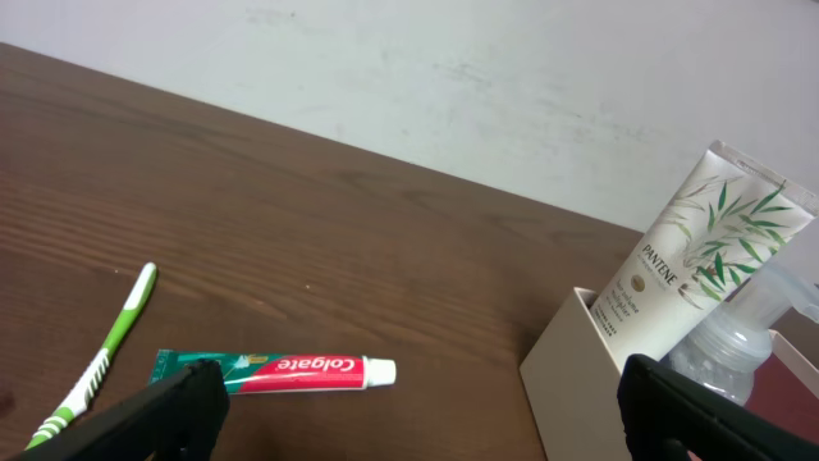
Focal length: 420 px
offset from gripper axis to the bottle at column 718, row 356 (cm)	right by 17.8 and down by 9.8
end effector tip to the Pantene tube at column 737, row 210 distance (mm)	207
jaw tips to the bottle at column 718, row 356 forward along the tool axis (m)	0.112
